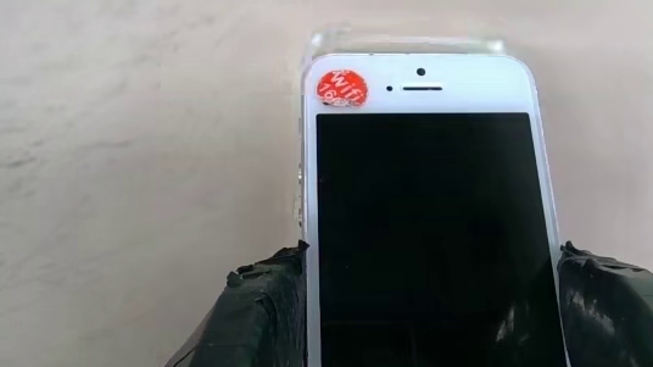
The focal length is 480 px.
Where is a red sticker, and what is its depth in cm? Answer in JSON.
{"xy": [341, 87], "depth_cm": 11.3}
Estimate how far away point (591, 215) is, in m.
0.123
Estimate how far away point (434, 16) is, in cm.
13.5
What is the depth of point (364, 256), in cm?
10.1
